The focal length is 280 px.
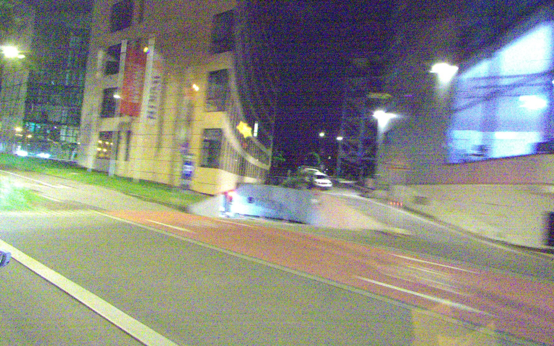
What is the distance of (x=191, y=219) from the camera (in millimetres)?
8576

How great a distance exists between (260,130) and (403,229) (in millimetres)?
44314

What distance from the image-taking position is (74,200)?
884 cm

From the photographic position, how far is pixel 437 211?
2037cm

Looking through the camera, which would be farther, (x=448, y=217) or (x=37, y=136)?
(x=37, y=136)

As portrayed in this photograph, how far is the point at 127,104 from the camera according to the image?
17149 mm

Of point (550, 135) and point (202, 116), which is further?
point (202, 116)

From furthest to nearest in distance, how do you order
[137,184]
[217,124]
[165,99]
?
[165,99]
[217,124]
[137,184]

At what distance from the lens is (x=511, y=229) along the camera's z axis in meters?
18.4

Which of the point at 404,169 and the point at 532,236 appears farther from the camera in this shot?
the point at 532,236

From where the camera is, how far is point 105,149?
23308 millimetres

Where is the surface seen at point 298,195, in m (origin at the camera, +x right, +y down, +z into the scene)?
(1.87, 1.36, 26.88)

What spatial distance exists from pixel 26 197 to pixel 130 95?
1164cm

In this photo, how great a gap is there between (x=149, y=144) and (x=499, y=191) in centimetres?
2401

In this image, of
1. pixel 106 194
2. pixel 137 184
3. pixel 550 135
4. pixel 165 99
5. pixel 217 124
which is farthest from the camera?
pixel 165 99

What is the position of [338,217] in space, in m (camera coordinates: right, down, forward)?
(3.50, 2.07, 16.52)

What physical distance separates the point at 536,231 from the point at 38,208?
2469cm

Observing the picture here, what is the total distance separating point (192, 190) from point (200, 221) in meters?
9.91

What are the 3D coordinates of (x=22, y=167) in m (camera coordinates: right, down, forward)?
(-17.16, -0.85, 19.10)

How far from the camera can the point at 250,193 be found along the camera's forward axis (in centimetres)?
3085

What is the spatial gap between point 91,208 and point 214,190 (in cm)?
905

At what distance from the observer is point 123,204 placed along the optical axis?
9.57 m

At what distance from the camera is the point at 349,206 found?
14.9 m
